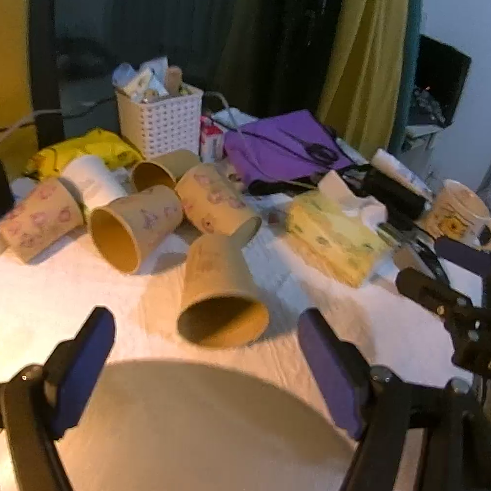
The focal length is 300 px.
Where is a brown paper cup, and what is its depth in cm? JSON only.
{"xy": [223, 311], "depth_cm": 26.5}
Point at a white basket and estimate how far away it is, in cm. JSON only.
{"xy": [163, 126], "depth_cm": 37.7}
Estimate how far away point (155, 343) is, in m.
0.244
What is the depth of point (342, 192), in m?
0.297
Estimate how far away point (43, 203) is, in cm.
27.9
